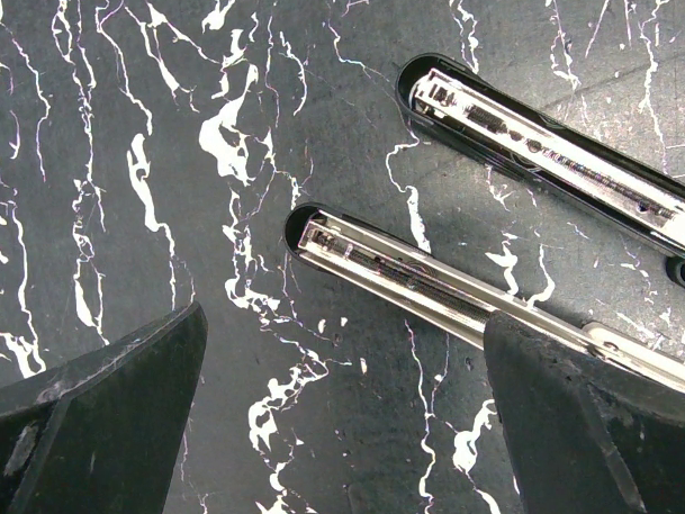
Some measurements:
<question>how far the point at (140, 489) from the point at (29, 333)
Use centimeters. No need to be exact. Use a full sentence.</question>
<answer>The point at (140, 489) and the point at (29, 333) are 24 cm apart.</answer>
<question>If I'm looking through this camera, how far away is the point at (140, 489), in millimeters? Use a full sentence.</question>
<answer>The z-distance from the camera to the point at (140, 489) is 105 mm.</answer>
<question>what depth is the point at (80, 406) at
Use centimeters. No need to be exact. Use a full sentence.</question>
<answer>The camera sees the point at (80, 406) at a depth of 8 cm.</answer>
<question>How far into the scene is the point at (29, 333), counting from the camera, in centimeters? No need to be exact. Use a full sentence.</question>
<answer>In camera coordinates, the point at (29, 333) has a depth of 30 cm.</answer>
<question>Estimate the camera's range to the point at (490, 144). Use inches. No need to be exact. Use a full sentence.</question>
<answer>The point at (490, 144) has a depth from the camera of 8 in.</answer>
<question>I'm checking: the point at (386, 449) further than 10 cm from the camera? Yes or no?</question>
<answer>yes</answer>
